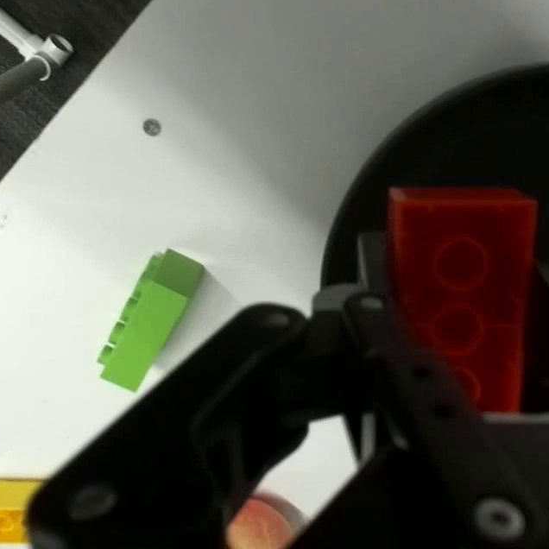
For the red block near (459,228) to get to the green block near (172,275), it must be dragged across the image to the left.
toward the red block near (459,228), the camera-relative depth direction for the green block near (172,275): closer
